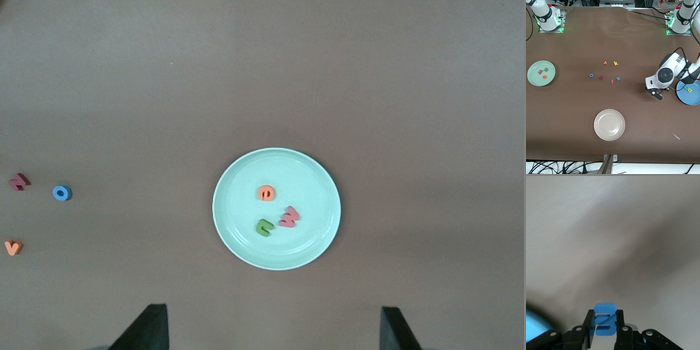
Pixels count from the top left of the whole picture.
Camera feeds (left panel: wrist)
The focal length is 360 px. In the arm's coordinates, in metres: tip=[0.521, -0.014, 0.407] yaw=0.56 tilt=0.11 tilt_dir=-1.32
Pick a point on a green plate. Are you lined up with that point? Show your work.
Green plate: pixel (238, 237)
Spot straight below the gripper: (300, 164)
Gap right in the image ~ -0.101 m
Gap up in the image ~ -0.120 m
Image right, in the arm's axes = (cos(yaw), sin(yaw)) = (cos(0.56), sin(0.56)) = (0.847, 0.531)
Image up, in the arm's axes = (-sin(yaw), cos(yaw)) = (-0.531, 0.847)
Move = gap right * image right + gap up * image up = -0.101 * (0.847, 0.531) + (-0.120) * (-0.531, 0.847) = (-0.022, -0.155) m
Target = tip + move = (0.521, -0.014) + (-0.022, -0.155) = (0.499, -0.169) m
Length of the move = sqrt((-0.022)**2 + (-0.155)**2) = 0.157 m
Lined up (within 0.02 m)? 0.157 >= 0.02, so no
